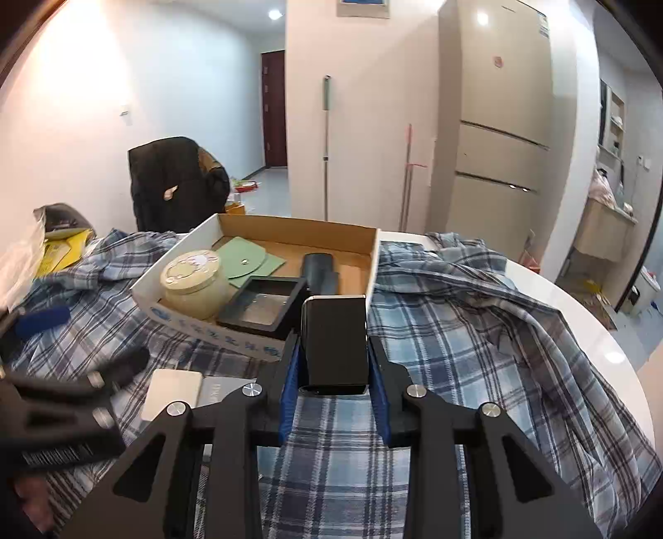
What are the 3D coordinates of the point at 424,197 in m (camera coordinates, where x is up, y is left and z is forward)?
(0.519, -0.621, 1.541)

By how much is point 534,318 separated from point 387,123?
1.505m

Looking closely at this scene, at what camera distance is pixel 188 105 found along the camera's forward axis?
1884 millimetres

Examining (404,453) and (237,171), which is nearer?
(404,453)

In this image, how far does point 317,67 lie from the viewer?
3.834 ft

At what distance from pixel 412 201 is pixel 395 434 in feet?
5.551

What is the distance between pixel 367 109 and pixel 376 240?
4.637 ft

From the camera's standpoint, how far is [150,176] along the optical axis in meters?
1.104

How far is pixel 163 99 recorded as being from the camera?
151.0cm

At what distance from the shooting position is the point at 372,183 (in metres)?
1.552

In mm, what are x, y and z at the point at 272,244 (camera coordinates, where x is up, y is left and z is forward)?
(46, 80, 348)

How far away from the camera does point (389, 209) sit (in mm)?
1637

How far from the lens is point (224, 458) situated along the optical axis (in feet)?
0.154

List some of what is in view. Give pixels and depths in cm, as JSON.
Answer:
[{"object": "cardboard tray", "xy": [265, 348], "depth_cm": 18.7}, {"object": "green pouch", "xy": [245, 259], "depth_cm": 31.2}, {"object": "black box", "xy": [334, 340], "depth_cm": 10.4}, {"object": "round tin", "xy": [194, 286], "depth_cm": 21.2}, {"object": "plaid cloth", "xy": [476, 332], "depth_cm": 22.5}]

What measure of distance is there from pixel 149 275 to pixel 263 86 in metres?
4.510

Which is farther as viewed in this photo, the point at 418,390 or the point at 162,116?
the point at 162,116

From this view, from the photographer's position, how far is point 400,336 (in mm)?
229

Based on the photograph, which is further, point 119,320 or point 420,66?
point 420,66
